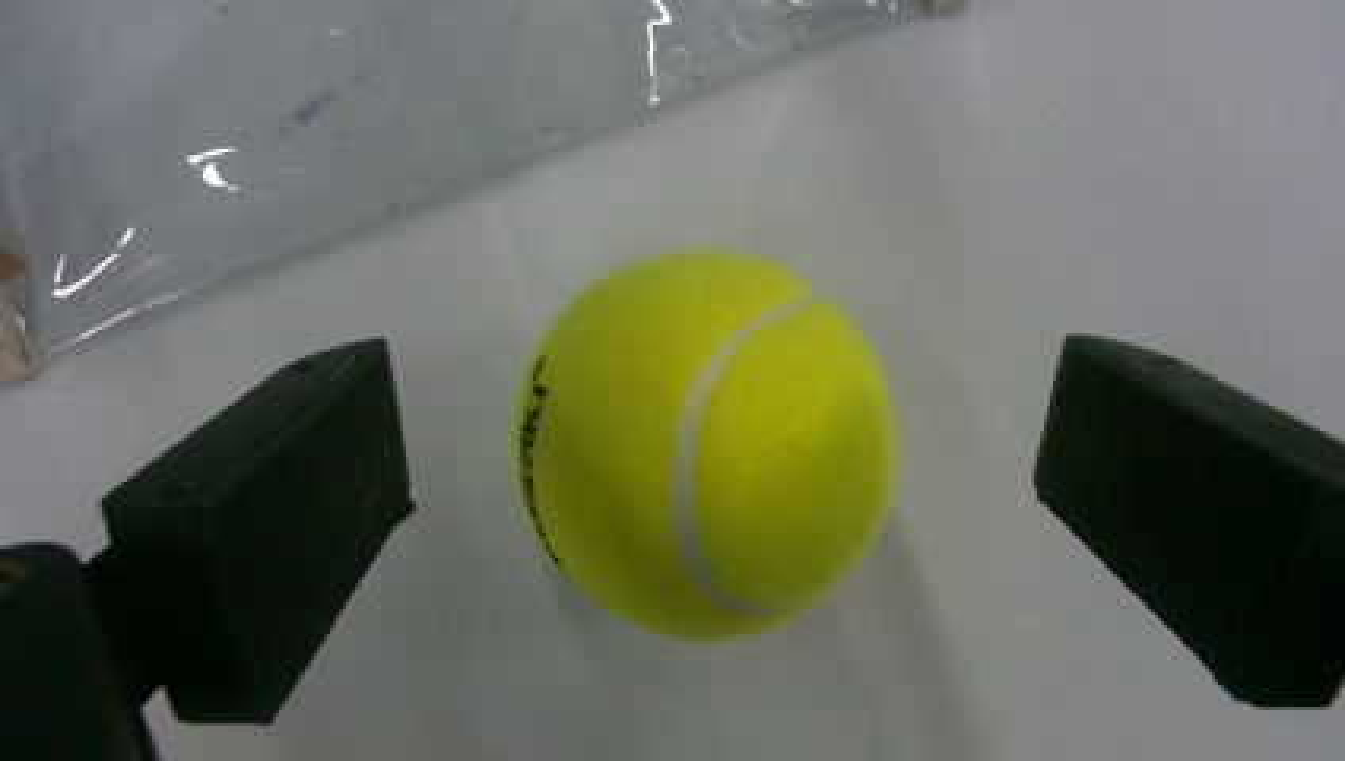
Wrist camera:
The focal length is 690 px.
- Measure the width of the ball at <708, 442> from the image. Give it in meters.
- 0.06 m
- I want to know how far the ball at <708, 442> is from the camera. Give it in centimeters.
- 9 cm
